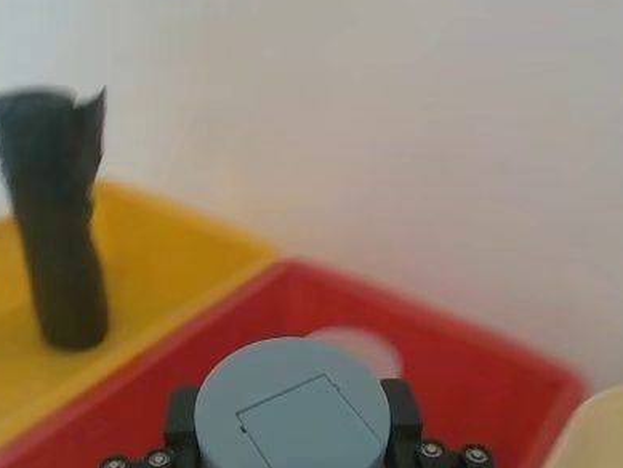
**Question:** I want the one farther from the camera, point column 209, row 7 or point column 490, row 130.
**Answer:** Point column 209, row 7.

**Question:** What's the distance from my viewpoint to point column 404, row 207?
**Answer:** 44.0 cm.

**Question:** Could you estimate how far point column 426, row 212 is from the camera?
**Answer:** 43.1 cm.

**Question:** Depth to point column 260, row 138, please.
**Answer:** 48.9 cm.

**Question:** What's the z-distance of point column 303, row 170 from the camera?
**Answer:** 47.8 cm.

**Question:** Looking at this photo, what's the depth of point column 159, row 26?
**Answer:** 50.2 cm.

